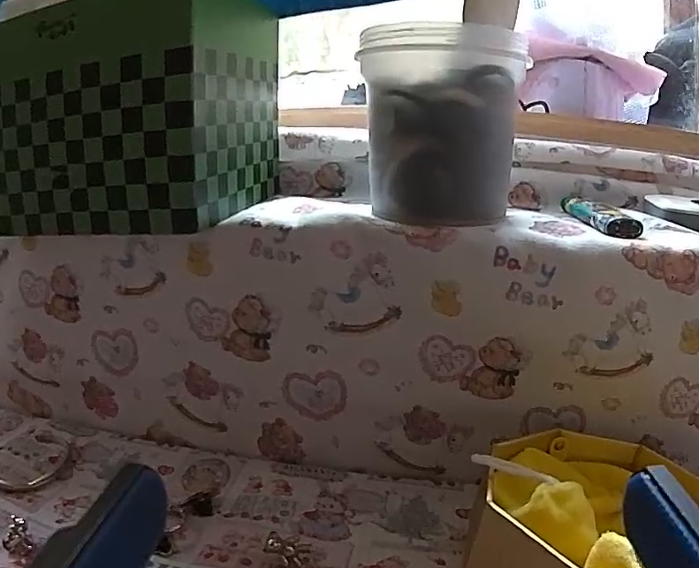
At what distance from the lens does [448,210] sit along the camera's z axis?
10.92 inches

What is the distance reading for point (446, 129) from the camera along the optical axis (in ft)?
0.871

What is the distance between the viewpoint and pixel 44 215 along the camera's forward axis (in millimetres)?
280

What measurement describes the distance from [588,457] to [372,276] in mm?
152

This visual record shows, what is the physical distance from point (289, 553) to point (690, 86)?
45.4 cm

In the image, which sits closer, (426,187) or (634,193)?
(426,187)

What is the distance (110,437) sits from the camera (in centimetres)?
33.3

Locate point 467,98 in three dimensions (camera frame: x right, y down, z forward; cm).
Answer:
(5.8, -9.4, 25.8)

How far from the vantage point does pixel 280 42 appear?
358 mm

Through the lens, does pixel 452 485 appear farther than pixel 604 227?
Yes

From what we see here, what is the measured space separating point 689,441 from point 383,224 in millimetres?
213

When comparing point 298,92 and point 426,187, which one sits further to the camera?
point 298,92

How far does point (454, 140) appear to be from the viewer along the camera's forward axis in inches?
10.52

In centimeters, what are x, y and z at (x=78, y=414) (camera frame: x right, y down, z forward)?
(-19.5, 9.0, 34.5)

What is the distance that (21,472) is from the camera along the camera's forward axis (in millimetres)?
282

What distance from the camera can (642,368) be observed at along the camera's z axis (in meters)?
0.249

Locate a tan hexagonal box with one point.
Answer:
[587,556]

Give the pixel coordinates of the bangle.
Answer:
(26, 463)

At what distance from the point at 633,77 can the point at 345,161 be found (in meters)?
0.277
